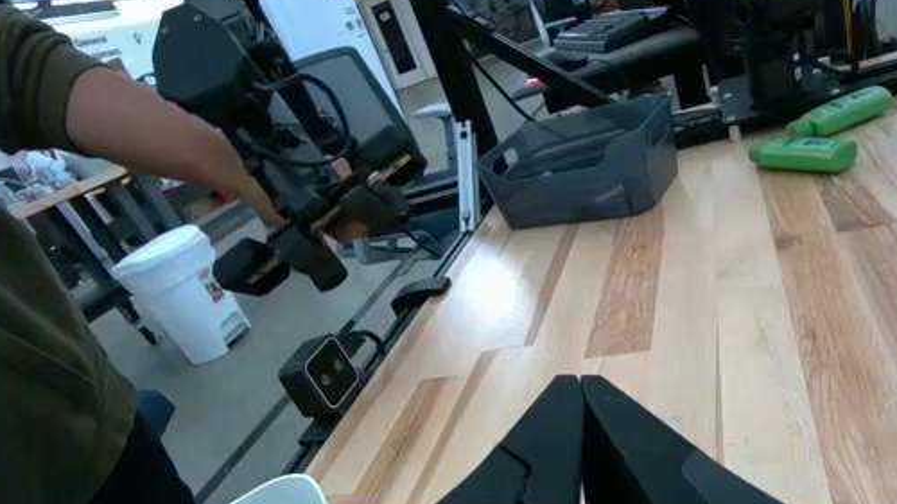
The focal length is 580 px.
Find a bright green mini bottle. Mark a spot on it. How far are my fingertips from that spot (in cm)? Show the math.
Where the fingertips would meet: at (580, 400), depth ~ 10.9 cm
Bright green mini bottle: at (813, 155), depth ~ 51.6 cm
Forward = object depth - fingertip depth = 51.6 - 10.9 = 40.7 cm
Right of the fingertips ~ 24.7 cm
Down from the fingertips ~ -14.8 cm
Total distance = sqrt(forward**2 + right**2 + down**2) = sqrt(40.7**2 + 24.7**2 + (-14.8)**2) = 49.9 cm
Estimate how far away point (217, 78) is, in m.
0.360
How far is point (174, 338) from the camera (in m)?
2.851
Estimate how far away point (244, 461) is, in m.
1.987
